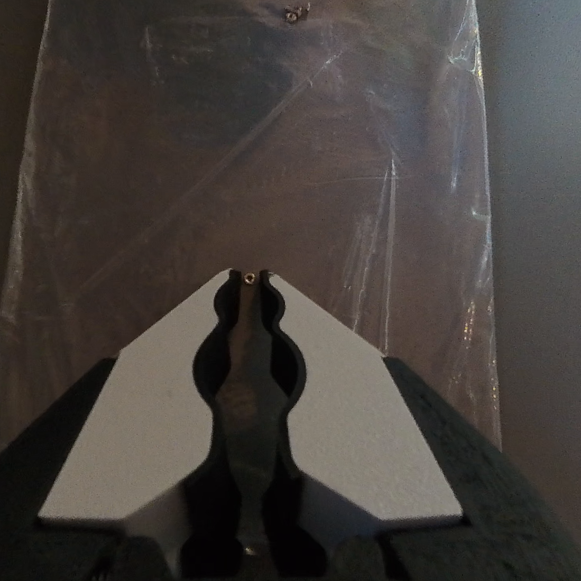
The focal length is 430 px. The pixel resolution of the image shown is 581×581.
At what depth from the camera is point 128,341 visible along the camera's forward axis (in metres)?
0.141

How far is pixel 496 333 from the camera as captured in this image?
0.165 meters

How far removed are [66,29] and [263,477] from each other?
185mm

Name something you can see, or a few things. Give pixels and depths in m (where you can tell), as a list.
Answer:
- tiny brass screw (249, 279)
- bag (242, 143): 0.168 m

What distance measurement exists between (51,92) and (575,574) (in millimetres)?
200

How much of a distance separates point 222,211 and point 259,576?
0.410ft

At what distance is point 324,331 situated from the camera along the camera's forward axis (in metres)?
0.105

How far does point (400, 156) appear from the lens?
0.178 metres

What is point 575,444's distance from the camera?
0.519 ft

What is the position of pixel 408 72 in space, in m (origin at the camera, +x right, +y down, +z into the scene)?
(0.048, -0.090, 0.189)

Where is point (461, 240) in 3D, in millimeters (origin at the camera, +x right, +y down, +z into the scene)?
(65, -18, 173)

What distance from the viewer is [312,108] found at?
0.583 feet

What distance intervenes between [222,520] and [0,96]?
17.2cm

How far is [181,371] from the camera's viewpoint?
8.9 centimetres

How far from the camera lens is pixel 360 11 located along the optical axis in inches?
7.62
